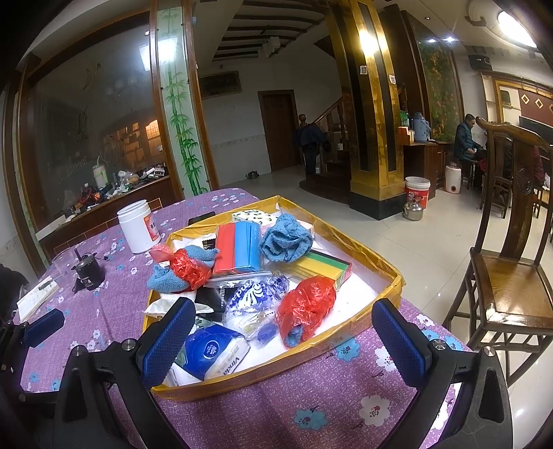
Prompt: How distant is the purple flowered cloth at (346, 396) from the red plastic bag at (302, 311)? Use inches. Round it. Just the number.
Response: 3

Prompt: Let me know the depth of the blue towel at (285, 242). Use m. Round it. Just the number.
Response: 0.21

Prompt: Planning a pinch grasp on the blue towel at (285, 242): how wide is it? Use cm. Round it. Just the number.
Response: 5

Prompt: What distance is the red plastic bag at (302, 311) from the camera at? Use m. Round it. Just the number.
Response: 0.16

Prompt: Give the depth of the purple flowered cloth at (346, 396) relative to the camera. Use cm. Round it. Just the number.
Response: 12

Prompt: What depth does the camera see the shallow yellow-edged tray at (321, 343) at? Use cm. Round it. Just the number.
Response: 13

